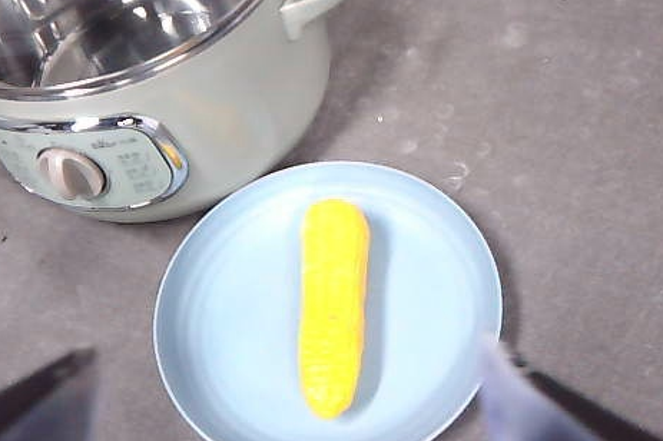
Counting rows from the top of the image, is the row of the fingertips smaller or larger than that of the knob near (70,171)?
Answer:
The row number is larger for the fingertips.
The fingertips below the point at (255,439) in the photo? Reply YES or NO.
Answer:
NO.
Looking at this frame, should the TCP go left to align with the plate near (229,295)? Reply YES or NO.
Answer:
YES
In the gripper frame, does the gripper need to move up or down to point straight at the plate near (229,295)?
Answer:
Go down.
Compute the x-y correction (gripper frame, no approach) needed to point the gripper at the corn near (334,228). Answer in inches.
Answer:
Go 1.0 in right and 2.3 in down.
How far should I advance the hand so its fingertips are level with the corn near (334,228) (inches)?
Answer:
Looks like 9.3 in.
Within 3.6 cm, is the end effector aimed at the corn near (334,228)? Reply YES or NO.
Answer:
NO
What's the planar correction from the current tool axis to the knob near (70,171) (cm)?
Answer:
Shift 12.7 cm left and 2.7 cm down.
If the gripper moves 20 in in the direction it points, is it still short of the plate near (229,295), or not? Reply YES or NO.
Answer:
NO
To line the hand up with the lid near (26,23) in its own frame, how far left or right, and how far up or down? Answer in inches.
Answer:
Move the gripper 7.5 in left and 1.8 in up.
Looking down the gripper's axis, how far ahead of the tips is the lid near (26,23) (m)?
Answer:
Still 0.375 m.
